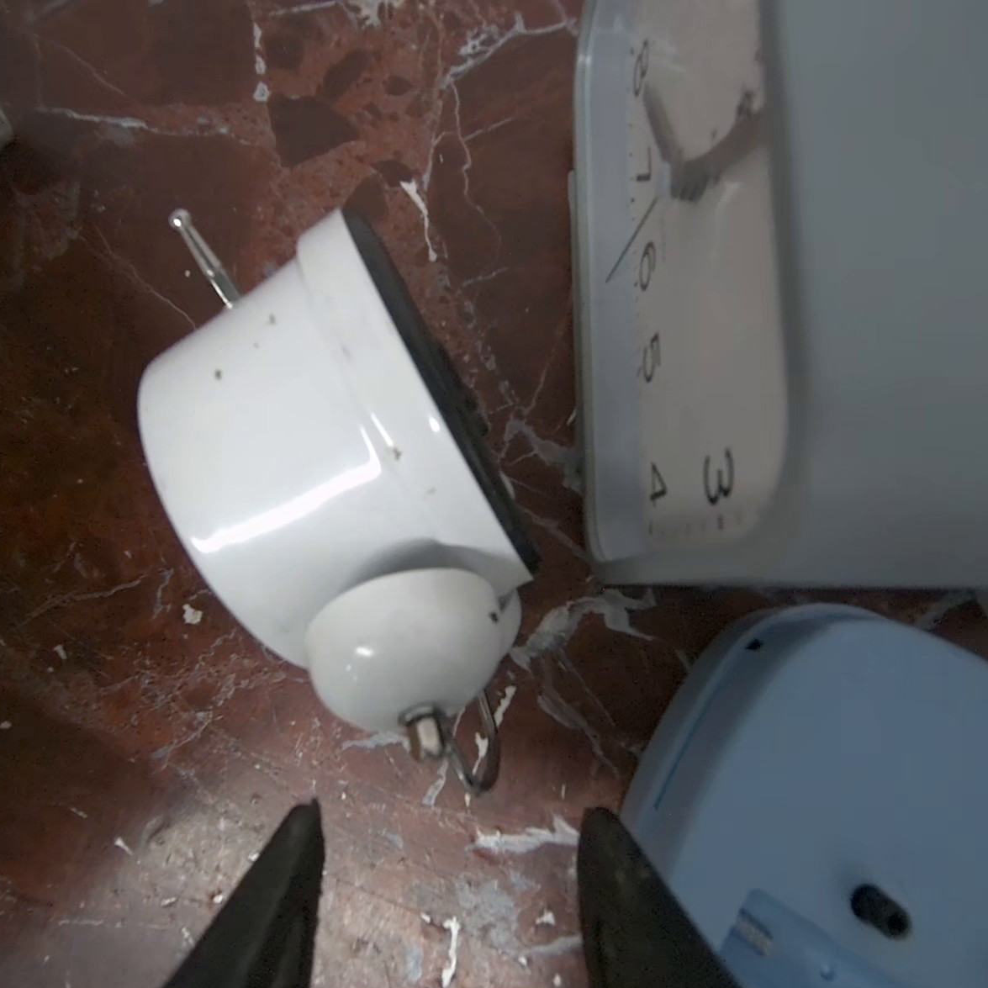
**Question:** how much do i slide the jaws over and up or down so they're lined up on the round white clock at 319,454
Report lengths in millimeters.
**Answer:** left by 20mm and up by 56mm

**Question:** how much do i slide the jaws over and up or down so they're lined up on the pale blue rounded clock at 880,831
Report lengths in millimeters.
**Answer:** right by 82mm and down by 11mm

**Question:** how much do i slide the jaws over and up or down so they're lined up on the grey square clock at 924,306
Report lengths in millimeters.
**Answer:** right by 48mm and up by 79mm

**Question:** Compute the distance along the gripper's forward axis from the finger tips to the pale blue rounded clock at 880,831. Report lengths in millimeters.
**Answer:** 8mm

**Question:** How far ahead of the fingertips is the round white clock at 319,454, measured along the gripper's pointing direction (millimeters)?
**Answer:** 18mm

